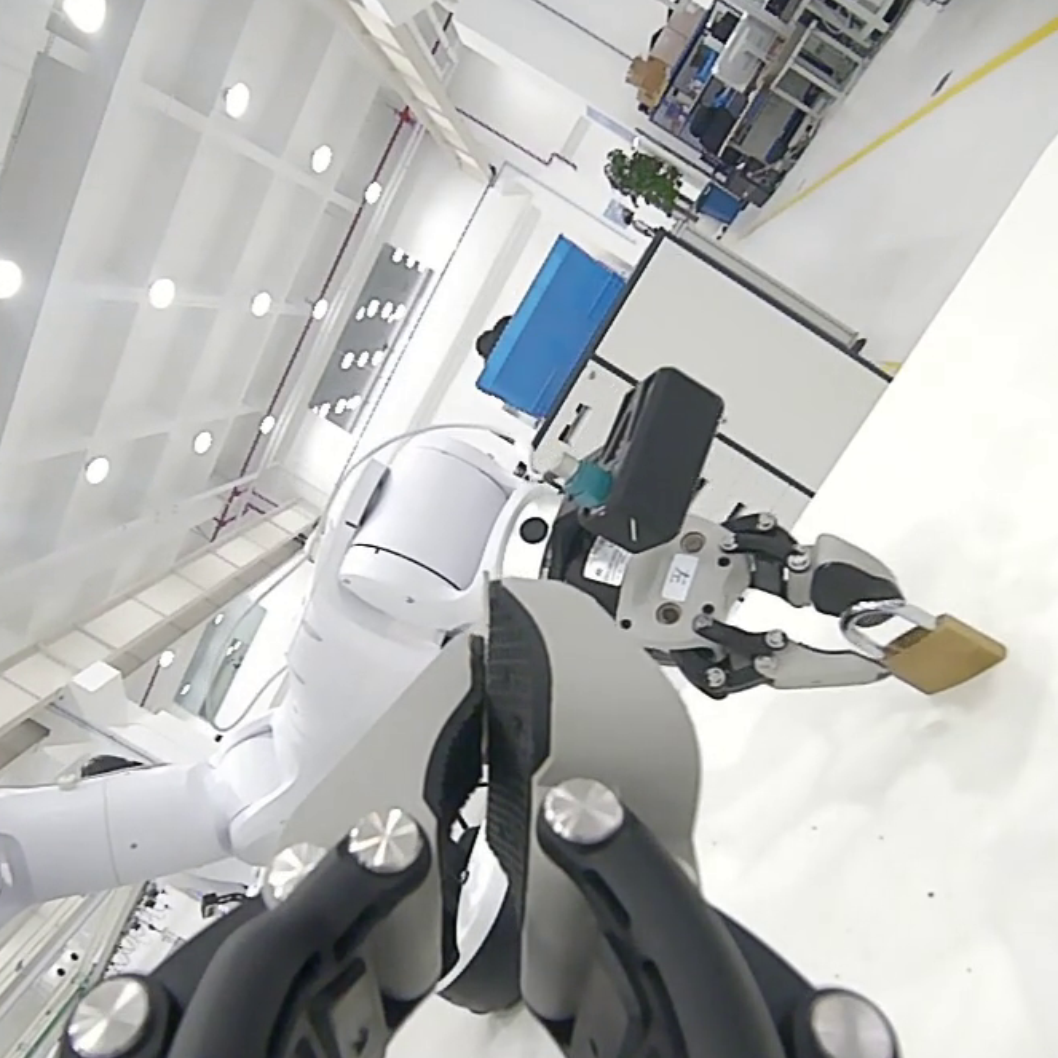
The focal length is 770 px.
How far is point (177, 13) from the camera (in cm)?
390.4
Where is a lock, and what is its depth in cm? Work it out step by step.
Pixel: (935, 653)
Edge pixels: (853, 607), (977, 676)
Size in pixels = sqrt((977 - 853)^2 + (676 - 607)^2) = 142 px
Actual size: about 6.5 cm
Distance from the camera = focal length * actual size / size in pixels = 770 * 6.5 / 142 = 35.2 cm
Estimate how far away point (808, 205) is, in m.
4.80
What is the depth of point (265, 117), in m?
5.00
